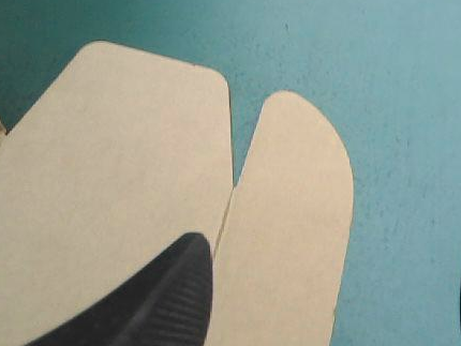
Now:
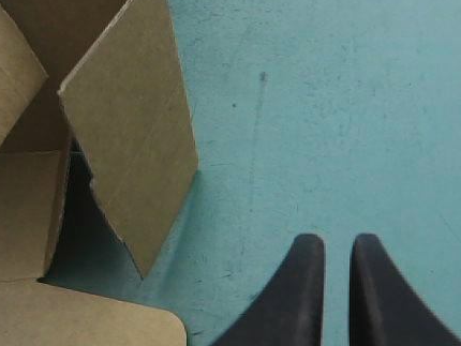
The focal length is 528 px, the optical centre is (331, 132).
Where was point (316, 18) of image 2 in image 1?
[371, 105]
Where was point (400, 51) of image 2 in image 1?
[456, 148]
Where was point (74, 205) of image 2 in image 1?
hidden
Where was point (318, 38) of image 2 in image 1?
[372, 128]
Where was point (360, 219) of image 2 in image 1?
[397, 340]
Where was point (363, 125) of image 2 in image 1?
[409, 233]
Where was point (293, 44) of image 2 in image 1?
[345, 134]
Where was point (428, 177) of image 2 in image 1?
out of view
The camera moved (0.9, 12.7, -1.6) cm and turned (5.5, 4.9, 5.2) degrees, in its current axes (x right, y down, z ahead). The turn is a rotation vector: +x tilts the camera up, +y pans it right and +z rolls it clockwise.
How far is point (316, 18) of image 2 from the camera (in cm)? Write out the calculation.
Match in image 1: (371, 105)
Lens distortion: small
Without the rotation = (371, 105) rotated by (-5.5, -4.9, -5.2) degrees = (325, 154)
Disparity in y = 154 − 18 = 136 px
Pixels from centre = 154 − 132 = 22 px
Depth = (focal length × move down − pixels from centre × move ahead) ÷ disparity = (528 × 12.7 − 22 × (-1.6)) ÷ 136 = (6705.6 − (-35.2)) ÷ 136 = 6740.8 ÷ 136 = 49.6 cm
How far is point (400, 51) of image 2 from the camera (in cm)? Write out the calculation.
Match in image 1: (456, 148)
Lens distortion: small
Without the rotation = (456, 148) rotated by (-5.5, -4.9, -5.2) degrees = (413, 189)
Disparity in y = 189 − 51 = 138 px
Pixels from centre = 189 − 132 = 57 px
Depth = (focal length × move down − pixels from centre × move ahead) ÷ disparity = (528 × 12.7 − 57 × (-1.6)) ÷ 138 = (6705.6 − (-91.2)) ÷ 138 = 6796.8 ÷ 138 = 49.3 cm
